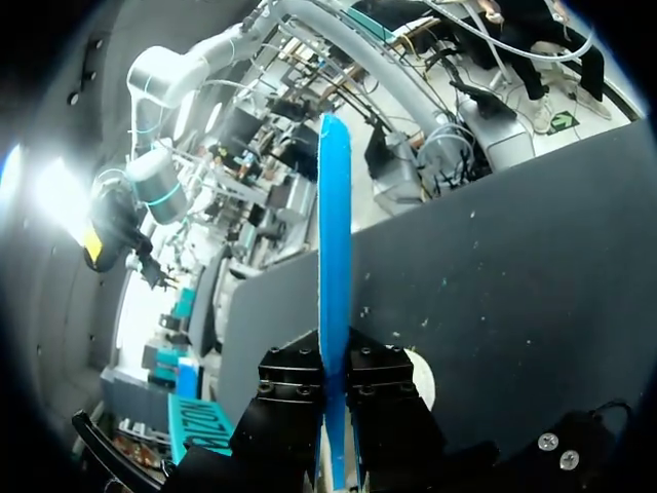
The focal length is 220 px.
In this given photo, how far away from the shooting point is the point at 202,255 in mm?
3513

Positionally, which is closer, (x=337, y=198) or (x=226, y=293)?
(x=337, y=198)

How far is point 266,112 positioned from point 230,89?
3.688ft

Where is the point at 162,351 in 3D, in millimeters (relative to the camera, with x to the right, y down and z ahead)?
(-1440, 837, 1249)

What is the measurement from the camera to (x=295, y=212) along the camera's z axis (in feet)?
6.254

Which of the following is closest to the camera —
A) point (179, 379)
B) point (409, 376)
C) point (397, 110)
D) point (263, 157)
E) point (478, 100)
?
point (409, 376)

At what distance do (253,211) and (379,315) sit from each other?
7.796 feet

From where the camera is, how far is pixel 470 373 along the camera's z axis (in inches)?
4.53

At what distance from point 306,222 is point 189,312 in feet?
6.394

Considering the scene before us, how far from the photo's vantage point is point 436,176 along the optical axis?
0.828m

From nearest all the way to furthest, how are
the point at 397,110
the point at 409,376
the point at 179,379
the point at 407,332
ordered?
1. the point at 409,376
2. the point at 407,332
3. the point at 179,379
4. the point at 397,110

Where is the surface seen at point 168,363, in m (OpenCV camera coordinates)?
(-1.359, 0.912, 1.218)

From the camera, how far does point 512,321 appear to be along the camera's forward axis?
107 mm

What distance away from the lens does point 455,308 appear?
147mm

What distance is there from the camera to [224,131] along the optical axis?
173.1cm

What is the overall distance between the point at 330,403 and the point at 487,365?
0.370 feet

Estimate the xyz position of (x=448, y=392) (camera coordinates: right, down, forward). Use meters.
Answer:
(0.085, 0.105, 0.121)

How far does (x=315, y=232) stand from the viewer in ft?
6.226

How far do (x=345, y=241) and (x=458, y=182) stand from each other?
3.220 feet

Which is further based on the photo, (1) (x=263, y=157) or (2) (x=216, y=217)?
(2) (x=216, y=217)

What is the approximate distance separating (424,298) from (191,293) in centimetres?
286.2

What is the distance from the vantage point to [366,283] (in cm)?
23.1

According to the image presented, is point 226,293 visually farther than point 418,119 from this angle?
Yes
